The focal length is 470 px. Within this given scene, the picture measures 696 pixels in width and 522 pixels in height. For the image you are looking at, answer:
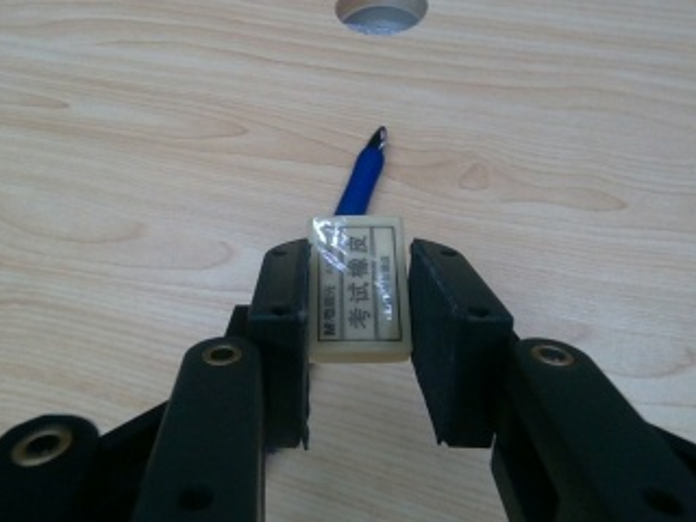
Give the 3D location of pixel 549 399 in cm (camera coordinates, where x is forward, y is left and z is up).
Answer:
(6.4, -2.6, -1.8)

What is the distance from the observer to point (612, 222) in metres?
0.191

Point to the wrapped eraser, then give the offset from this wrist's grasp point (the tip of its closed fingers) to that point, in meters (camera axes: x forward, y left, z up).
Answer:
[357,288], offset (-0.006, -0.002, 0.000)

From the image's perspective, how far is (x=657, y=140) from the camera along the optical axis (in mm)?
210

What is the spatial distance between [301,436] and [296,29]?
233mm

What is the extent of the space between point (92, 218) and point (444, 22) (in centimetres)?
20.1

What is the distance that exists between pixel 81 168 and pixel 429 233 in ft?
0.525

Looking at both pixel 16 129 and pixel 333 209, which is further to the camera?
pixel 16 129

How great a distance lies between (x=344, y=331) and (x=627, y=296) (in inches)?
4.96

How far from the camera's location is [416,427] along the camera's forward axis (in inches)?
6.12

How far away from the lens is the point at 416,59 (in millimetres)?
238

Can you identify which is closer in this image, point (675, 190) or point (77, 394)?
point (77, 394)

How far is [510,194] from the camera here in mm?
198

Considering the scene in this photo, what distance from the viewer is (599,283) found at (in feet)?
0.587

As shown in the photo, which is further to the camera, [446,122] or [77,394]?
[446,122]

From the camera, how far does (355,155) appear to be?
0.689 feet

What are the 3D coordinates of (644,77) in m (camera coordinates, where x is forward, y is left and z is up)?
(0.228, -0.137, 0.085)

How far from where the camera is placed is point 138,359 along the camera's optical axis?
6.56 inches
